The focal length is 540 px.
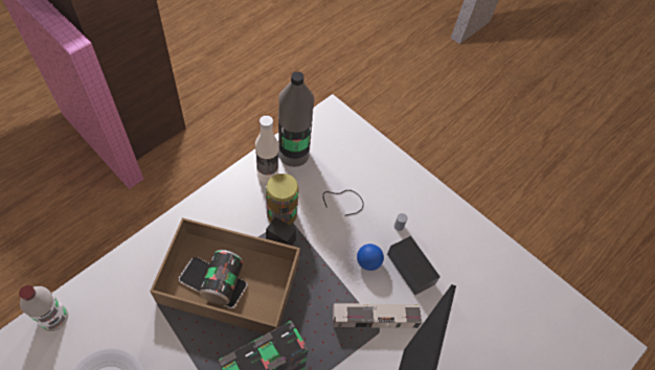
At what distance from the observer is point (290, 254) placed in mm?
1319

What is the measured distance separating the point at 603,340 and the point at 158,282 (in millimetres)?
1046

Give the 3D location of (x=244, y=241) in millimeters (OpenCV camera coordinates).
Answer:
(-206, 141, 1324)

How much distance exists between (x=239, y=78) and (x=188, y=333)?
66.60 inches

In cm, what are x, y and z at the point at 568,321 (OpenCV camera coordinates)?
(57.1, 32.5, 132.8)

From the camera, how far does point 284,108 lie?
1312 millimetres

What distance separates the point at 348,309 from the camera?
1.252m

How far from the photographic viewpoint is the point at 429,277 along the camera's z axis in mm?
1304

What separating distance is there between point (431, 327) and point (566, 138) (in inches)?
79.28

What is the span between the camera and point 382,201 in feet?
4.812

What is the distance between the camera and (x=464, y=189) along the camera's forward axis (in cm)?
242.2

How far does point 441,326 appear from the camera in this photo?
0.816 meters

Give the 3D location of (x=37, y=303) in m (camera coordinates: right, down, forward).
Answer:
(-0.615, 0.252, 1.101)

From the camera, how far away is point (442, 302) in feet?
2.891

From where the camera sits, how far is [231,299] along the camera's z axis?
1.271 m

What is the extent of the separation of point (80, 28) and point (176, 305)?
3.444 feet

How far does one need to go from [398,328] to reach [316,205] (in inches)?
14.97
